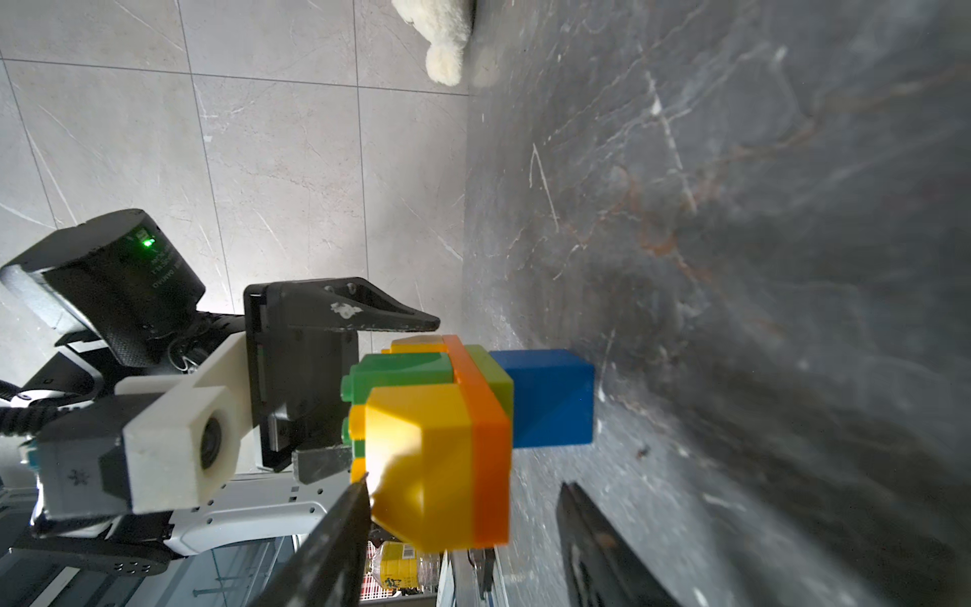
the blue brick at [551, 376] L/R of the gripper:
Right.
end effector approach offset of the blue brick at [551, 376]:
52 mm.
